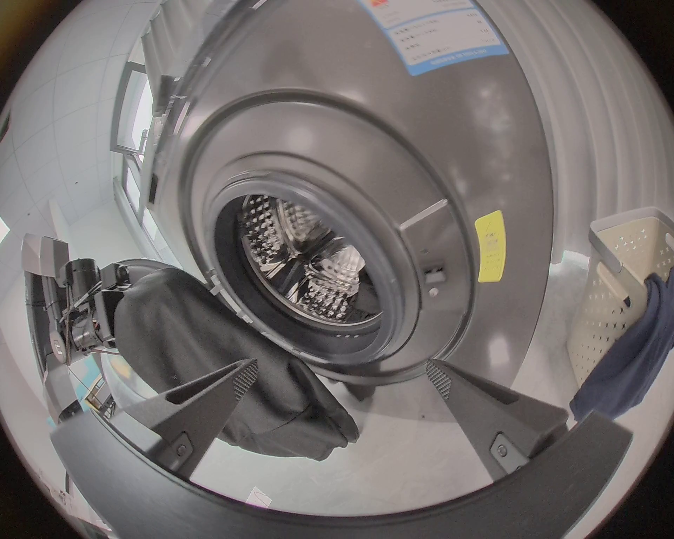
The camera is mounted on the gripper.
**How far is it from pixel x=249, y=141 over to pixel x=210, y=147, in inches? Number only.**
2.6

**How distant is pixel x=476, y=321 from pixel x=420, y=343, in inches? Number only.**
2.8

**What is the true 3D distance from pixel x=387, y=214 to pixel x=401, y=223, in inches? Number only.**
0.5

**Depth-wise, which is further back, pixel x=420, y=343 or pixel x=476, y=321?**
pixel x=420, y=343

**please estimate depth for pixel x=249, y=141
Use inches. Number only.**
5.4

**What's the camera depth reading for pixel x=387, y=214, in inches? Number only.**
5.2

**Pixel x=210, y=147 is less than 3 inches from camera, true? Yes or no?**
no

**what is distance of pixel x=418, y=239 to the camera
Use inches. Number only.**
5.2

